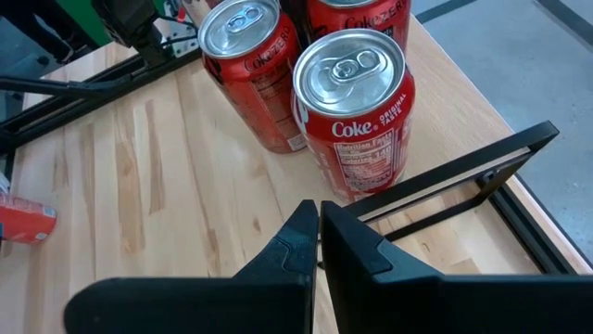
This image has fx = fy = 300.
[request] Please report the distance between the lens and the Coke can at (354, 111).
[reply] 13.8 cm
[request] Please report the distance between the lens and the spot at pixel (545, 222).
[reply] 31.0 cm
[request] Please report the distance between the lens and the spot at pixel (175, 273).
[reply] 41.6 cm
[request] Please report the distance between the lens and the spot at pixel (38, 32).
[reply] 197.8 cm
